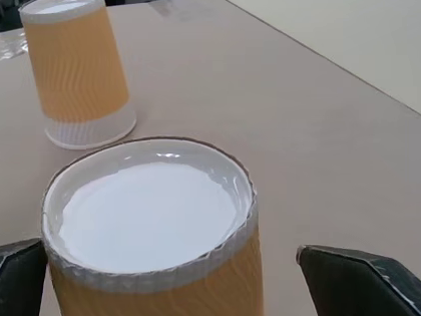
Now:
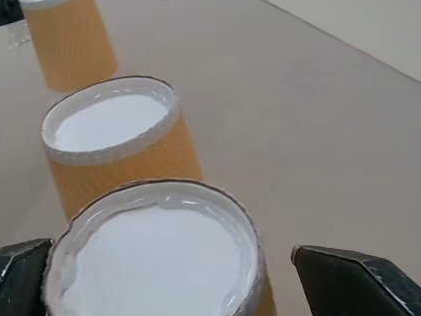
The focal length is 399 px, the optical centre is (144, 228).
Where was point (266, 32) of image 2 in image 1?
[293, 71]
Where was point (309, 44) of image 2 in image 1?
[344, 91]
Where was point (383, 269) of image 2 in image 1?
on the gripper
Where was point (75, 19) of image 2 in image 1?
[84, 39]
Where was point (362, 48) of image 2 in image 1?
[407, 102]
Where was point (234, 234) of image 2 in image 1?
moved
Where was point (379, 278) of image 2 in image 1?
on the gripper
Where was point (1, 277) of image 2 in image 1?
on the gripper
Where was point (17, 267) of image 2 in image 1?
on the gripper
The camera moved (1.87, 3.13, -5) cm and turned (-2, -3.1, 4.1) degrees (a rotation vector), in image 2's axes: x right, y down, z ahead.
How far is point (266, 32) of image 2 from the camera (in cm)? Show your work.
In image 1: (293, 71)
Lens distortion: small
Without the rotation = (293, 71) rotated by (2, 3.1, -4.1) degrees = (308, 40)
Parallax in x = 308 − 266 = 42 px
Pixels from centre = 308 − 144 = 164 px
Depth = (focal length × move right − pixels from centre × move ahead) / parallax = (399 × 1.87 − 164 × (-5)) / 42 = (746.13 − (-820)) / 42 = 1566.13 / 42 = 37.3 cm
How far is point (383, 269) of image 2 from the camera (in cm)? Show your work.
In image 1: it moves with the camera, so can't triangulate
Depth ≈ 7.3 cm
